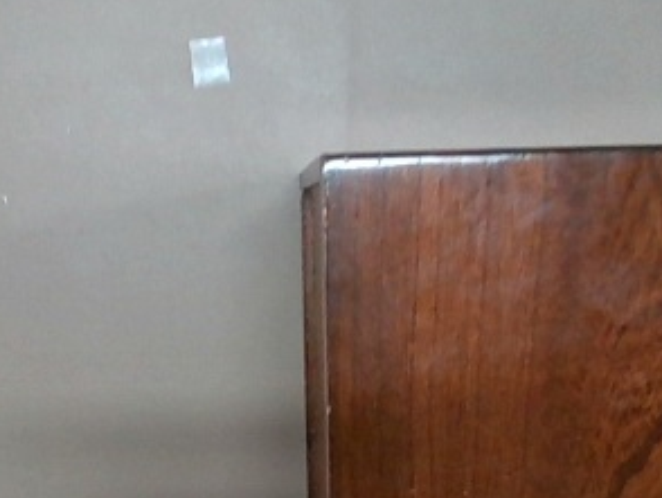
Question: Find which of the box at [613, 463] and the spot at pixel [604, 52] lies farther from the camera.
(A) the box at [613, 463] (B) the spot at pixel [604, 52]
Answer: (B)

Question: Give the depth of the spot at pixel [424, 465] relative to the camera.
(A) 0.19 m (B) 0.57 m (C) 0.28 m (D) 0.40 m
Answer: (D)

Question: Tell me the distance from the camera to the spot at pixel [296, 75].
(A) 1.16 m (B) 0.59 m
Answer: (B)

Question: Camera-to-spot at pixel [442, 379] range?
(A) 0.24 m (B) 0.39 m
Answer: (B)

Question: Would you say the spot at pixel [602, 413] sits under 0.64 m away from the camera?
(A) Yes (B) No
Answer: (A)

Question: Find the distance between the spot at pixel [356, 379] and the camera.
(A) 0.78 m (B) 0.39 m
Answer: (B)

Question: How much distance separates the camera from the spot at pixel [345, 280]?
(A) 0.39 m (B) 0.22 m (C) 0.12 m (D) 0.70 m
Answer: (A)

